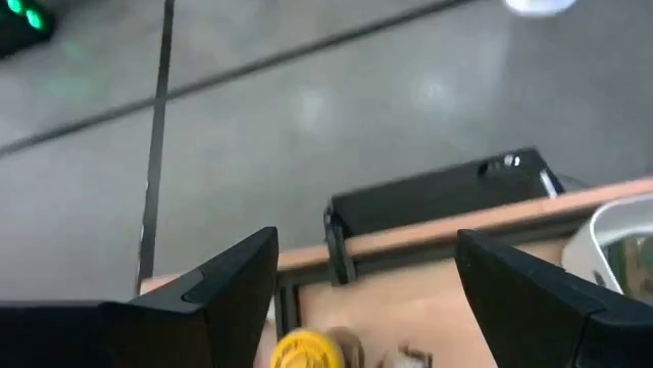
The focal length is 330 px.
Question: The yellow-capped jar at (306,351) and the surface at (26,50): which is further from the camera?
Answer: The surface at (26,50).

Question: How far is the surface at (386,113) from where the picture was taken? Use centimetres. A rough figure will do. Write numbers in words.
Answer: One hundred thirty-six centimetres.

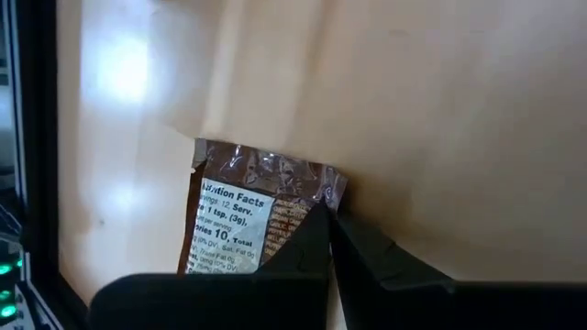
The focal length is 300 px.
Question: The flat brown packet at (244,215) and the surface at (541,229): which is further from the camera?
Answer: The flat brown packet at (244,215).

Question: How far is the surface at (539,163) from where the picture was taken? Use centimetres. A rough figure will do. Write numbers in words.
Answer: Seven centimetres.

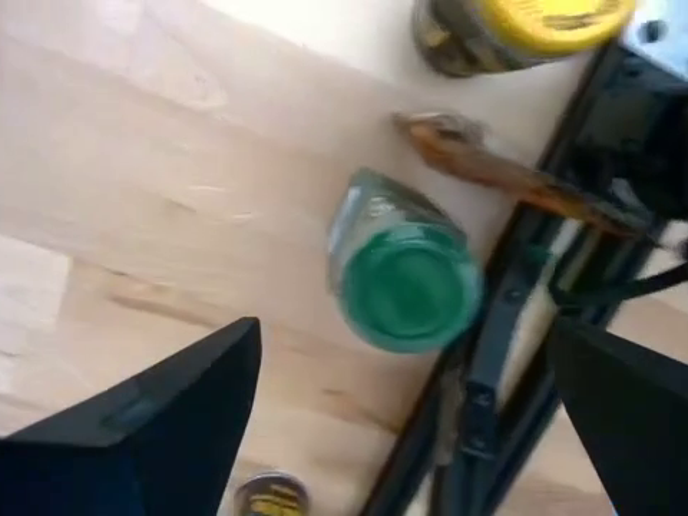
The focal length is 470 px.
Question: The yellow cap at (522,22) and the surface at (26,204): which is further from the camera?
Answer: The surface at (26,204).

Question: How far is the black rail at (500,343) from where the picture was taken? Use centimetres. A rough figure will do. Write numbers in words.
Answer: Twenty-three centimetres.

